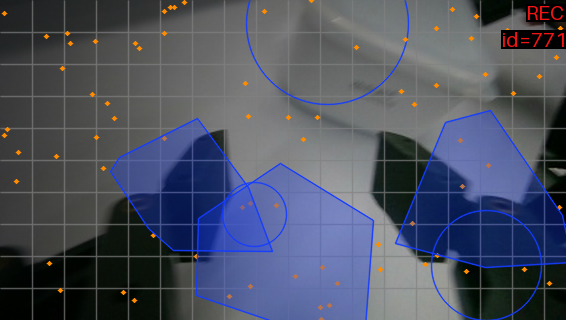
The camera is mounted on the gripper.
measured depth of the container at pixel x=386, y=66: 14.2 centimeters.
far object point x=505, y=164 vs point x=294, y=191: Point x=505, y=164.
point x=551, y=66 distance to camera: 34.9 centimeters.
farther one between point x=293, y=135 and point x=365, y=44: Point x=293, y=135.
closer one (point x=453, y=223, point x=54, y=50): Point x=453, y=223.
